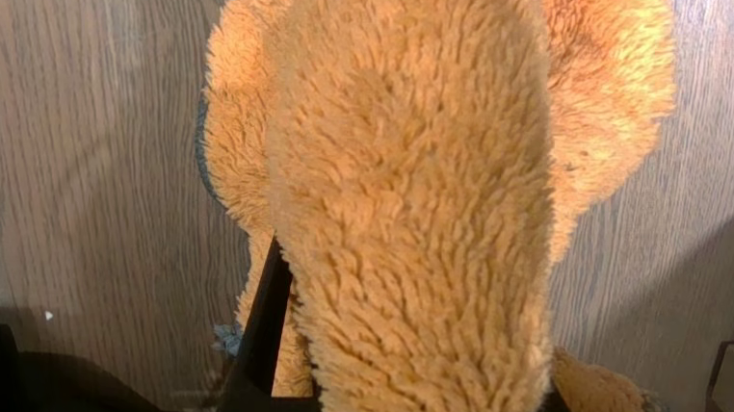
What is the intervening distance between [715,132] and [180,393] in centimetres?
48.3

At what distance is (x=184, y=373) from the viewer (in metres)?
0.54

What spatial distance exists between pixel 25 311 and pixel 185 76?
261 mm

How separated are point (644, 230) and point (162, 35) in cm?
38.7

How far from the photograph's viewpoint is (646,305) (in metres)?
0.52

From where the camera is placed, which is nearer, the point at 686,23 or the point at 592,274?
the point at 686,23

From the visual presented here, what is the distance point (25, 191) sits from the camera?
18.63 inches

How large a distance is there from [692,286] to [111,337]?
48.8 cm

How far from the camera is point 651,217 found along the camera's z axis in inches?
19.22

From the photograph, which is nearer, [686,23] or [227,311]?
[686,23]

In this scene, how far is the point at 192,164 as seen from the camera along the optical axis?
1.529ft

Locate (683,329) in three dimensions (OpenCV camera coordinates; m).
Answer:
(0.262, 0.104, 0.530)

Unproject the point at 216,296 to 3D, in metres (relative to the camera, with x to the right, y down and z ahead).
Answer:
(-0.127, 0.077, 0.512)

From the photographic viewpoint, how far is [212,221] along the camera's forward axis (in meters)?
0.48

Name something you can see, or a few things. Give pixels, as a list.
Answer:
- orange cloth (422,167)

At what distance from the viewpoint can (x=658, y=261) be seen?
504 millimetres

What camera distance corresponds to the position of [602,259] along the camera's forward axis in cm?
50.2
